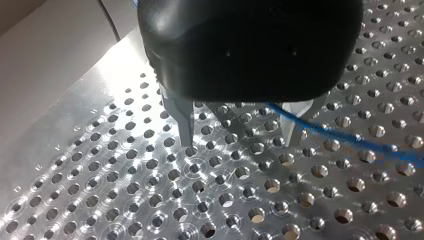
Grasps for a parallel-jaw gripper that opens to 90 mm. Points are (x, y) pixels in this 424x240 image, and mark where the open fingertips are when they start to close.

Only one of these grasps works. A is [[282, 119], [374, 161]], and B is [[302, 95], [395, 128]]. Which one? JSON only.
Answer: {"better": "A", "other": "misses"}

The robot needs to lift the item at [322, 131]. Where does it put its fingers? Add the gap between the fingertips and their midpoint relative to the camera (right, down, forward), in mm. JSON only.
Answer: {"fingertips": [[276, 139], [379, 130]], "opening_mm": 60, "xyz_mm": [68, 4, 188]}

